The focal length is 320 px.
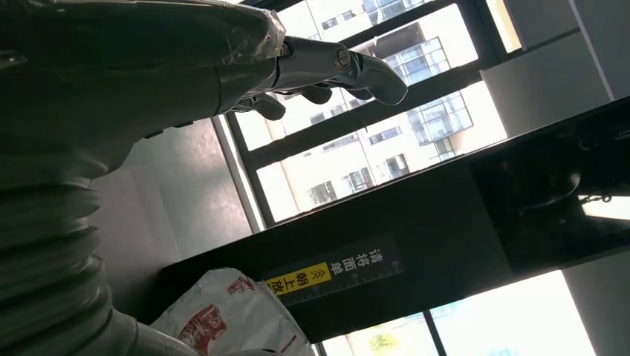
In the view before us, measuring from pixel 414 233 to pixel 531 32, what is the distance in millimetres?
1716

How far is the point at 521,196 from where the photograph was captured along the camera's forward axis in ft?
1.001

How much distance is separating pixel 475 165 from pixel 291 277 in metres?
0.221

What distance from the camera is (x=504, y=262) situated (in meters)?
0.305

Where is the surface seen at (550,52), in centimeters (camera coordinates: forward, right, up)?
(150.7, 111.3, 60.9)

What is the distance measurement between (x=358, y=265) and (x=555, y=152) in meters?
0.219

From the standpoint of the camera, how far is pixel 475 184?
0.313 meters

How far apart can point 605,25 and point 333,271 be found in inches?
65.41

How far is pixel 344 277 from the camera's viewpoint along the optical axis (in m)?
0.337

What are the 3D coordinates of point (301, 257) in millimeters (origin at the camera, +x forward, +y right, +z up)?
(346, -15, -84)

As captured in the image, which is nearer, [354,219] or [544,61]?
[354,219]

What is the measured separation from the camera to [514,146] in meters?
0.308

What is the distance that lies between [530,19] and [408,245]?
174.6cm

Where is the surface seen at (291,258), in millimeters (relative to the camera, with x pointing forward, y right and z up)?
(348, -27, -85)

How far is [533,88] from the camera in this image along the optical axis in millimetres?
1518

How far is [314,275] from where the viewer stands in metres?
0.343

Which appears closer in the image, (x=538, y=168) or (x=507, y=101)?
(x=538, y=168)

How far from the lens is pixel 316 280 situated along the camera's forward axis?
13.47 inches

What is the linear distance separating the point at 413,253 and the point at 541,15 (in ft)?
5.781

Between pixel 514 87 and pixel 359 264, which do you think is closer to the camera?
pixel 359 264

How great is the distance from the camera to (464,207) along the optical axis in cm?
31.4
